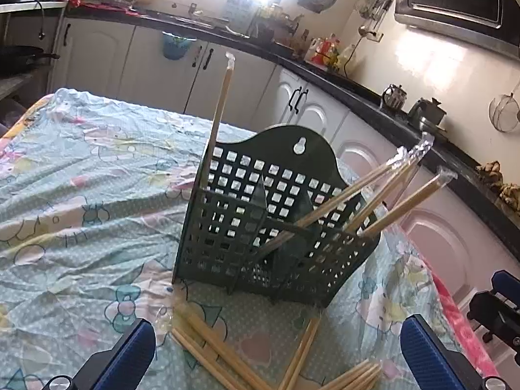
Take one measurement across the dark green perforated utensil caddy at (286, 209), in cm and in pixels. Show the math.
Actual size ≈ 17.4 cm
Edges: (266, 296), (306, 128)
Size in pixels = √((306 - 266)² + (296 - 128)²) = 173 px
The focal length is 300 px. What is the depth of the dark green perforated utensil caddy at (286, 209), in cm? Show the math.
Distance = focal length · actual size / size in pixels = 300 · 17.4 / 173 = 30.2 cm
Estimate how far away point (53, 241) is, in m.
0.242
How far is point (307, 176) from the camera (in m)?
0.305
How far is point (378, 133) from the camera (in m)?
0.819
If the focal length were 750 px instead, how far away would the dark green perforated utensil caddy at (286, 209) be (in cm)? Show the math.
Distance = focal length · actual size / size in pixels = 750 · 17.4 / 173 = 75.4 cm
